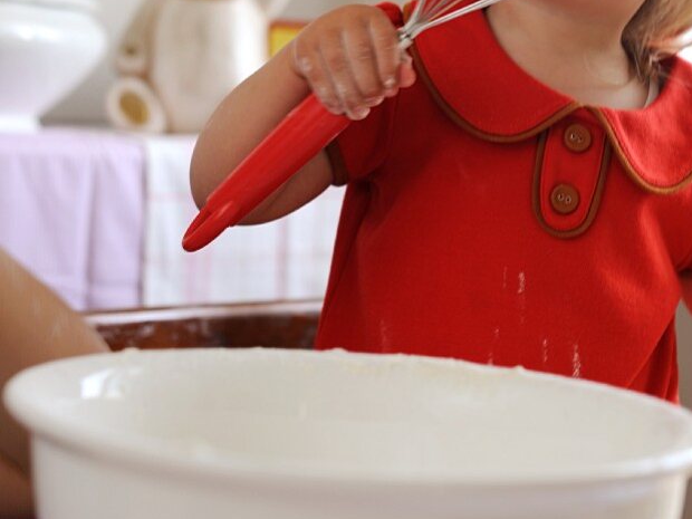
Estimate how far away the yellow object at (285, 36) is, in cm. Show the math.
Endpoints: (269, 56), (306, 22)
Physical span ≈ 6.1 cm
Apparent span = √((306 - 269)² + (56 - 22)²) = 50 px
Focal length ≈ 1360 px
Distance from the camera = focal length · physical span / apparent span = 1360 · 6.1 / 50 = 165.9 cm
